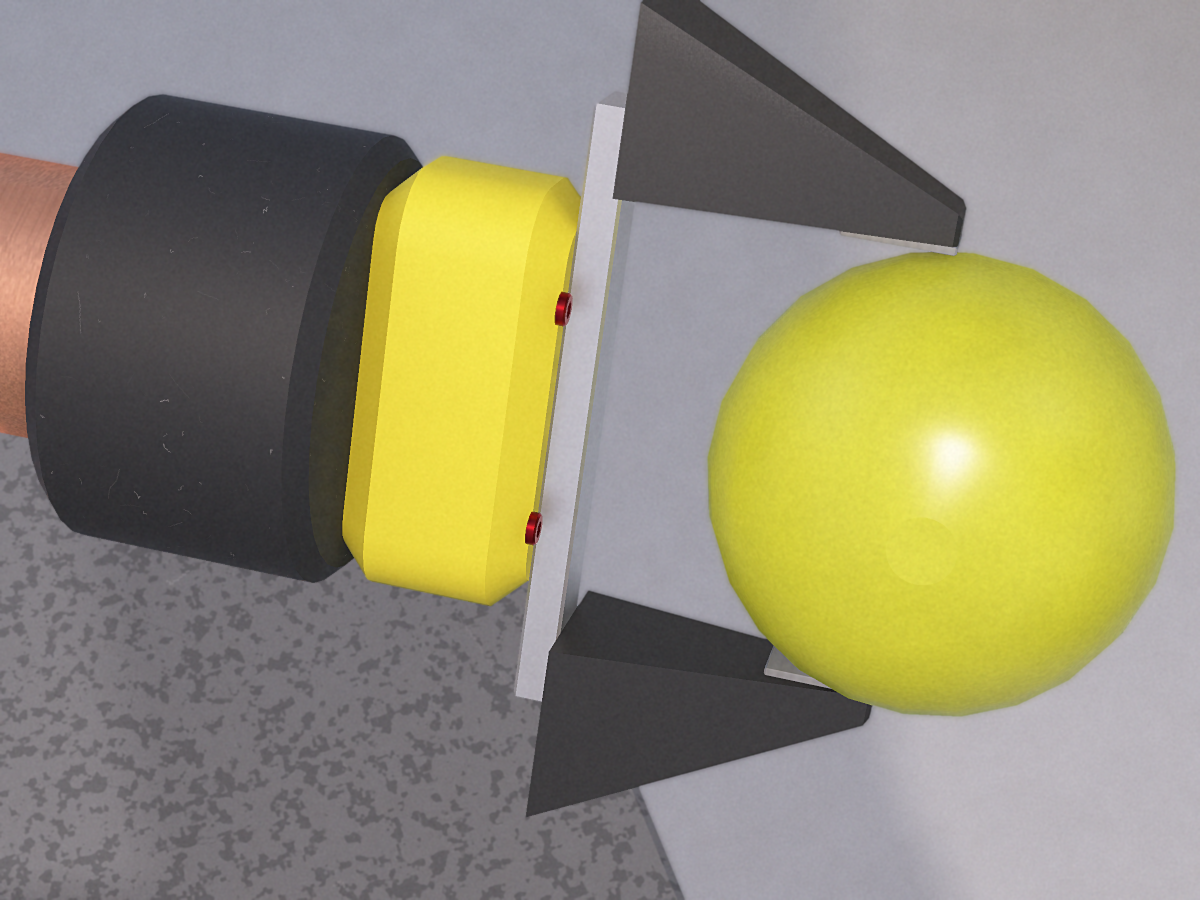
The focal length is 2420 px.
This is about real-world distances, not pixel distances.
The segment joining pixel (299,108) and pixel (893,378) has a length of 1.52 m.
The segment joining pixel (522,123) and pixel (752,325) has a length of 0.25 m.
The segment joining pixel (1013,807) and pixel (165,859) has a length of 1.08 m.
